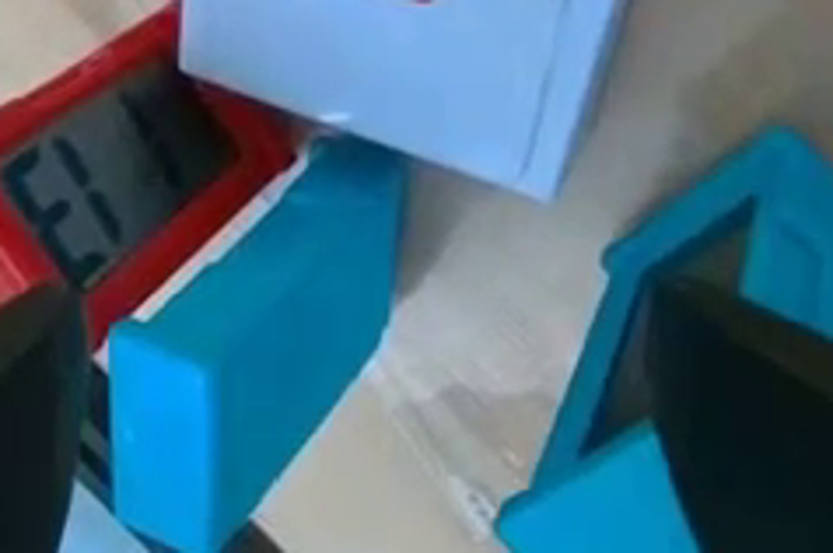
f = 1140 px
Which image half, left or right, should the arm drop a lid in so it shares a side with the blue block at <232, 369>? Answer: left
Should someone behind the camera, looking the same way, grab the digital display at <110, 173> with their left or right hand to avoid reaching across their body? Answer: left
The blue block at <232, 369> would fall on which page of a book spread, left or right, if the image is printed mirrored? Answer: right
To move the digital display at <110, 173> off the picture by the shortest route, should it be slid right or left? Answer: left
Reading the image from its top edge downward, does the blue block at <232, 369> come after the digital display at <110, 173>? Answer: yes
